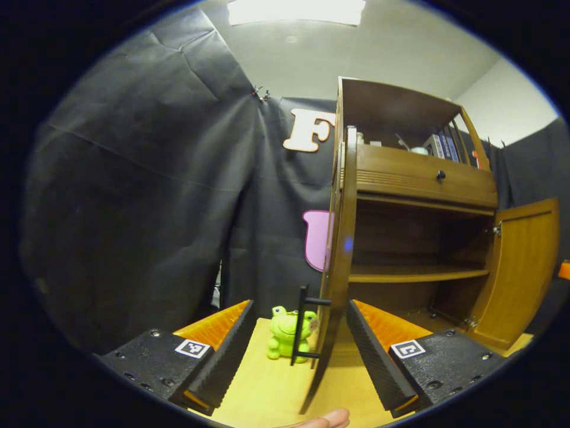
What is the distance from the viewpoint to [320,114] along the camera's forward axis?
2.803 ft

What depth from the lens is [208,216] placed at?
54.4cm

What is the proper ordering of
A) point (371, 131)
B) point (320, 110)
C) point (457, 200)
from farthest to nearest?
point (320, 110)
point (371, 131)
point (457, 200)

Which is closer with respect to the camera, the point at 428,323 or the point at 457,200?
the point at 457,200

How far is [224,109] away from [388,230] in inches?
33.15

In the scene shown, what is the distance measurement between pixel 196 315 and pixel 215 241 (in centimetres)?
29.1

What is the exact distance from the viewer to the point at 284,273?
0.782 meters

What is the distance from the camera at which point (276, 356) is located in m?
0.444

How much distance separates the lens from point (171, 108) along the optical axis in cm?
36.1

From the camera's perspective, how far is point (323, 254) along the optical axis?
767 millimetres

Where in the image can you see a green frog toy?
[285,333]

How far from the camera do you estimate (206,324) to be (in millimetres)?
94

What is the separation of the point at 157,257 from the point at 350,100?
931mm

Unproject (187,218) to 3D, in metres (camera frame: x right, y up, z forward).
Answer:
(-0.269, -0.013, 0.476)

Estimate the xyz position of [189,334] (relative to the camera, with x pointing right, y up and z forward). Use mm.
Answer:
(-58, -77, 78)

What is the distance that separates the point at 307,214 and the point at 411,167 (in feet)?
1.603

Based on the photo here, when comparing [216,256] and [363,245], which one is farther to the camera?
[363,245]

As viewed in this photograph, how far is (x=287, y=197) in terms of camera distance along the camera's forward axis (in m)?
0.832
